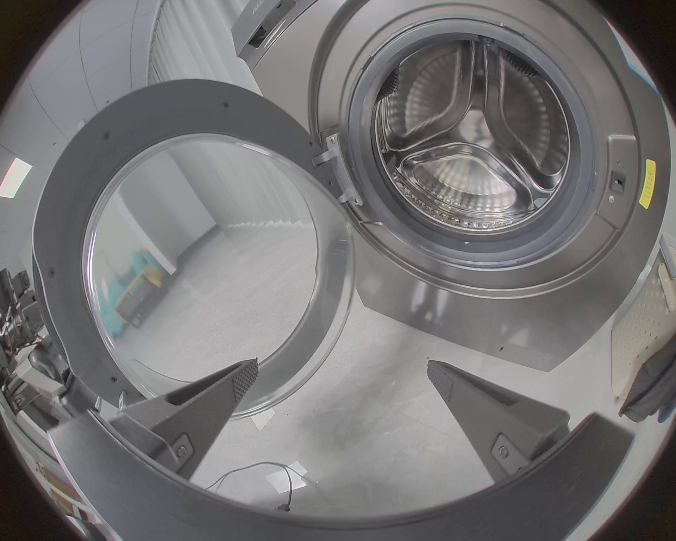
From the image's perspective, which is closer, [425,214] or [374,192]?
[374,192]

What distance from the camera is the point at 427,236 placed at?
11.68 inches

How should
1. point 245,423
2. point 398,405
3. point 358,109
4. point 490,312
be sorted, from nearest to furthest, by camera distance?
point 358,109 → point 490,312 → point 398,405 → point 245,423

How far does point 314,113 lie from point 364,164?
0.114 m

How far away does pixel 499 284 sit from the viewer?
0.729ft

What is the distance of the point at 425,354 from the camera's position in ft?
1.497

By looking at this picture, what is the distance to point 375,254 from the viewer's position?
0.376m

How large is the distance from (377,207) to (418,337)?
40.7 centimetres

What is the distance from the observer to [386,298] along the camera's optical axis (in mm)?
475

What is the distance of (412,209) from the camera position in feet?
1.066

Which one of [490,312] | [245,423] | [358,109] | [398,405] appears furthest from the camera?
[245,423]

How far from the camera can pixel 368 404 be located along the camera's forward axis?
0.416 meters

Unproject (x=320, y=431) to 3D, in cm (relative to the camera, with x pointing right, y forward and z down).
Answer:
(-4.8, 39.5, 43.7)

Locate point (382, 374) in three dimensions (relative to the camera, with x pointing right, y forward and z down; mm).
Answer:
(124, 463, 293)

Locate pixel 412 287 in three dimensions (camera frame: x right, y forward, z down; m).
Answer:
(0.158, 0.375, 0.037)

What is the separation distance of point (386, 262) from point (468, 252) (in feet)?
0.527

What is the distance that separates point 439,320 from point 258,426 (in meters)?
0.625

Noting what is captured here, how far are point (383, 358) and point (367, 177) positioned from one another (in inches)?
18.66

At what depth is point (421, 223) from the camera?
0.322 metres

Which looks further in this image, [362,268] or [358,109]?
[362,268]

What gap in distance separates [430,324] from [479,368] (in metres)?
0.187

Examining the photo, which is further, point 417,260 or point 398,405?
point 398,405

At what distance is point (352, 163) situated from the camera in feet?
0.825
